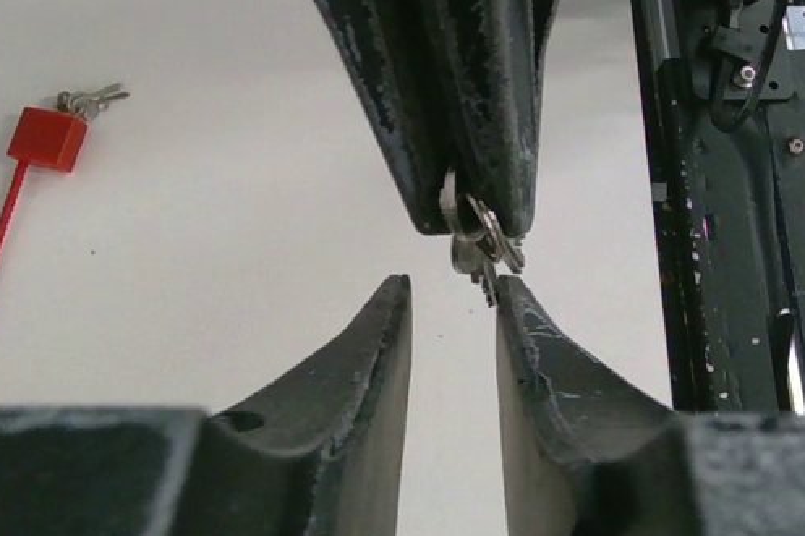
In a depth image where larger numbers mean farther from the camera, which would have the smaller value, the red padlock or the key seen at <480, 250>?
Options: the red padlock | the key
the key
With y measured downward from the top of the image, whose center has the higher y number, the red padlock or the key seen at <480, 250>?
Options: the key | the red padlock
the key
Which piece, left or right, would the red padlock land in if the picture were sliced top to bottom at a point between the key seen at <480, 250> and the red padlock?
Options: left | right
left
If the red padlock were mistakenly moved to exactly where the key seen at <480, 250> is, would it shift to the right or left?
Options: left | right
right
If the two objects were actually the same size, which would look bigger in the image, the key seen at <480, 250> or the red padlock?
Options: the key | the red padlock
the key
A graduated filter darkens the photo progressively toward its bottom edge. Which of the key seen at <480, 250> or the red padlock gets darkened more?
Options: the key | the red padlock
the key
